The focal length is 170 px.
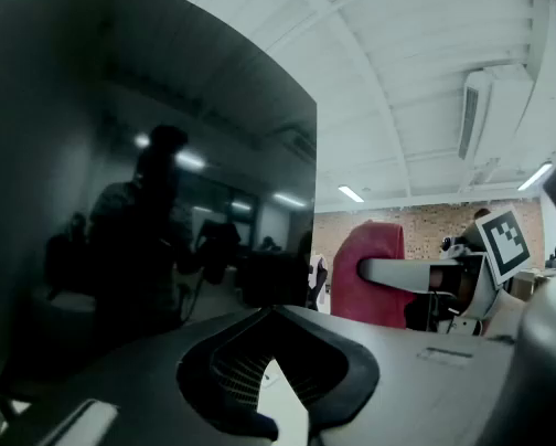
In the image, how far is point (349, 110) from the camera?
1.681 meters

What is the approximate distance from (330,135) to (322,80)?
90.2cm

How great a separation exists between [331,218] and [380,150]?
273.1 cm

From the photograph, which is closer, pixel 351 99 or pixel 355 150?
pixel 351 99

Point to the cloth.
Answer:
[371, 305]

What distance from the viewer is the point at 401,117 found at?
1.591m

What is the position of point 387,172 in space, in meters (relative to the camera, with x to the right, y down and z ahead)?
(2.151, -0.959, 2.882)

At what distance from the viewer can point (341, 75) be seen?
4.068 ft

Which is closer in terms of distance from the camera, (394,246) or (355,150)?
(394,246)

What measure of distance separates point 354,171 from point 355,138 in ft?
3.211

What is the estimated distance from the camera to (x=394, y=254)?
0.506 feet

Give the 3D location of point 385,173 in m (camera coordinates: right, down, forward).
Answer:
(2.145, -0.955, 2.950)

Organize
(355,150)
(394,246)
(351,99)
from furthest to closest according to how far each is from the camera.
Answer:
(355,150), (351,99), (394,246)

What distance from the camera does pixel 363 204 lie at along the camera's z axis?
14.056 ft

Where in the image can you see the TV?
(130,208)

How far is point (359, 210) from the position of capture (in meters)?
4.386

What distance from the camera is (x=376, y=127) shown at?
6.067 ft

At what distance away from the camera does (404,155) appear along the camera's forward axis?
2.270 metres

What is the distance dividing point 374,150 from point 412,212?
228.1 cm
